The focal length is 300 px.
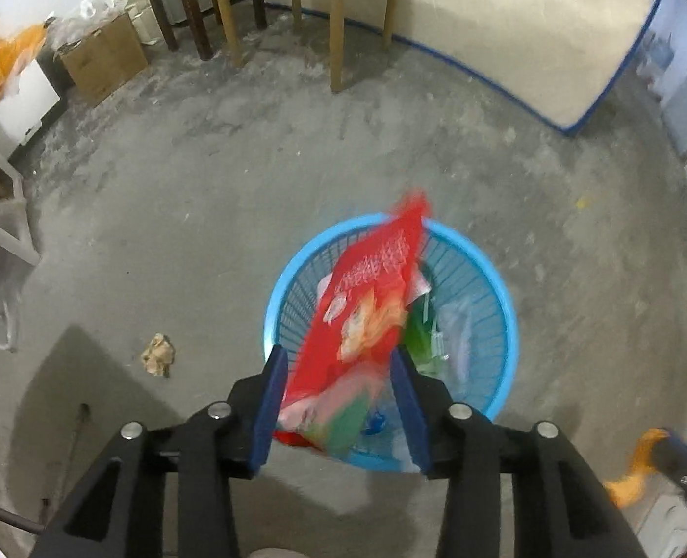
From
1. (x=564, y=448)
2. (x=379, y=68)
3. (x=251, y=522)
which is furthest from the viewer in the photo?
(x=379, y=68)

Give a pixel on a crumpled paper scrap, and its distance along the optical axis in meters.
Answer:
[158, 354], 0.423 meters

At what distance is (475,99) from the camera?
0.690 metres

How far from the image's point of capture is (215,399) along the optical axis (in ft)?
1.389

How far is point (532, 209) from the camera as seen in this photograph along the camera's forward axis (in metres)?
0.574

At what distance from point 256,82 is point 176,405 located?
0.790 meters

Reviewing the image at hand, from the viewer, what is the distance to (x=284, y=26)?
79.6 cm

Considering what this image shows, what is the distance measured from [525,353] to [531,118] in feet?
2.327

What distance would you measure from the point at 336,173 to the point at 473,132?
1.250 ft

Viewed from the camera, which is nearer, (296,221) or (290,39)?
(296,221)

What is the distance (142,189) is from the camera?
54.8cm

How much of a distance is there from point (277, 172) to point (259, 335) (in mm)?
319

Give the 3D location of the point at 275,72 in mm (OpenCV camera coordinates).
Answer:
(-186, -582, 687)

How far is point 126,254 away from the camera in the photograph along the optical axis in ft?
1.629

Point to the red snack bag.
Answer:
[364,315]

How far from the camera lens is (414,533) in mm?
352

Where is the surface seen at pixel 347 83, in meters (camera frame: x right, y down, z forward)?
(0.015, -0.517, 0.674)

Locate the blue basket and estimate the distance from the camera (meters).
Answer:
(506, 344), 0.268 meters

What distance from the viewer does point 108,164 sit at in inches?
22.58

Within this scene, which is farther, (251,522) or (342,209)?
(342,209)
